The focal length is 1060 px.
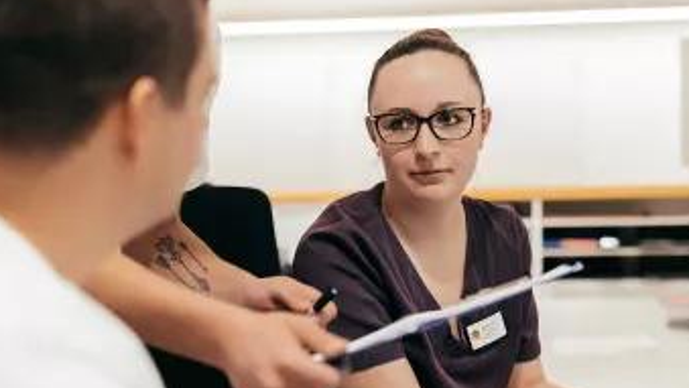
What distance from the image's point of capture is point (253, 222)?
5.86 ft

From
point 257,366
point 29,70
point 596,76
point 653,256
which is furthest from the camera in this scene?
point 596,76

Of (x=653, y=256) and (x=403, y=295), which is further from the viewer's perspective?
(x=653, y=256)

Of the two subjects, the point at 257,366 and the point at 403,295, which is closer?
the point at 257,366

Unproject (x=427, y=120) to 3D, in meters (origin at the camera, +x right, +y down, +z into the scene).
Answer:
(0.12, -0.11, 1.52)

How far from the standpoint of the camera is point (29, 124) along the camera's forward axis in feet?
2.15

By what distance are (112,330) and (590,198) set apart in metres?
5.38

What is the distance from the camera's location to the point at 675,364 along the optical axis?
2.44 metres

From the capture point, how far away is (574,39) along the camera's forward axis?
22.5 feet

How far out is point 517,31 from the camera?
693 centimetres

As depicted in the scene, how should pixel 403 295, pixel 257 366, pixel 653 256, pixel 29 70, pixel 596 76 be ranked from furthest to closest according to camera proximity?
pixel 596 76 > pixel 653 256 > pixel 403 295 > pixel 257 366 > pixel 29 70

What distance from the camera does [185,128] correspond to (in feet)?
2.33

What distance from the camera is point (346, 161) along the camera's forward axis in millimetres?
7029

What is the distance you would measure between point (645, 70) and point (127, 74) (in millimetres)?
6531

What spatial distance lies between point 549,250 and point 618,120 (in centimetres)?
182

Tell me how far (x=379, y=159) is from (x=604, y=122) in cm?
556

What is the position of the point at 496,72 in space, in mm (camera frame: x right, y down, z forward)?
(999, -800, 6887)

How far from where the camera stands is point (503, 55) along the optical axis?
691 centimetres

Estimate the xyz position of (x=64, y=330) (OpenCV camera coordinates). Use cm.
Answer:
(-15, 7, 59)

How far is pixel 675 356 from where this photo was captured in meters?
2.57

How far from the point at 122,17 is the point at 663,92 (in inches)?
258

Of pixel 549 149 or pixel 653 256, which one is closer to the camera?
pixel 653 256

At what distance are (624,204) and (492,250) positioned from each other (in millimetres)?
4681
